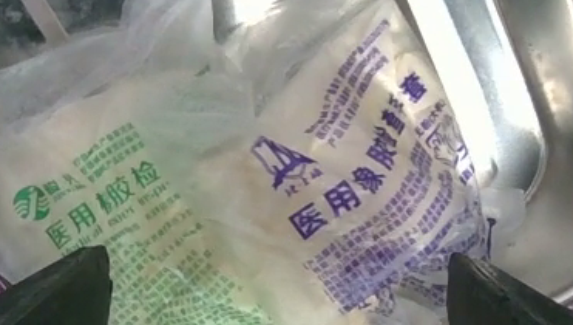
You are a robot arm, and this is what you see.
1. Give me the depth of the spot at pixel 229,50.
It's 18.7 cm away.
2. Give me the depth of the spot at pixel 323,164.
It's 15.5 cm away.
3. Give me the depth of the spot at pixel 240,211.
It's 16.1 cm away.
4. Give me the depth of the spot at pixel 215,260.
It's 17.1 cm away.
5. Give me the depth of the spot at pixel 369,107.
It's 15.8 cm away.
